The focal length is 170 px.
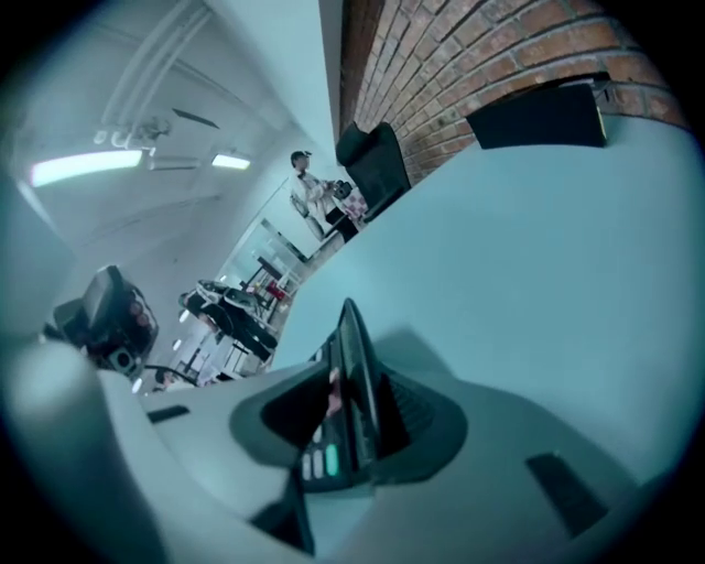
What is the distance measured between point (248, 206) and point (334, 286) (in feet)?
15.726

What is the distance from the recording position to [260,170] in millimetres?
3287

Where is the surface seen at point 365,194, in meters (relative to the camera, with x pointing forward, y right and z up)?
(1.079, 0.090, 0.609)

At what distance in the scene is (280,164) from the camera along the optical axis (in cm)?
327.6

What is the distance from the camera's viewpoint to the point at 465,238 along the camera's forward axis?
0.158 m

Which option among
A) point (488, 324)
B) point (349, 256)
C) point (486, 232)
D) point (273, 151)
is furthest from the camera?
point (273, 151)

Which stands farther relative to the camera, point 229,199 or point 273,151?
point 229,199

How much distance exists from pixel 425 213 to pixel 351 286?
0.178 meters

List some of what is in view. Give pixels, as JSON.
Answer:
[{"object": "calculator", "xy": [350, 375]}]

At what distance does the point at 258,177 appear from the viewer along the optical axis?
338.0 centimetres

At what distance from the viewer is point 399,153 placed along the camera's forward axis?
0.669 meters

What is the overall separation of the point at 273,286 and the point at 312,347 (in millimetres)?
4213

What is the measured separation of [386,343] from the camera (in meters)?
0.151

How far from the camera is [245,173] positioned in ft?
10.740

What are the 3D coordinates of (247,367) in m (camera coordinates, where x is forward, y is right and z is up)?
(2.268, -1.731, -1.426)

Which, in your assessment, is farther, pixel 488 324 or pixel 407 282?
pixel 407 282

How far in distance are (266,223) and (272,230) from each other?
27.8cm

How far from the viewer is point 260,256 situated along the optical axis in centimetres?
457.9
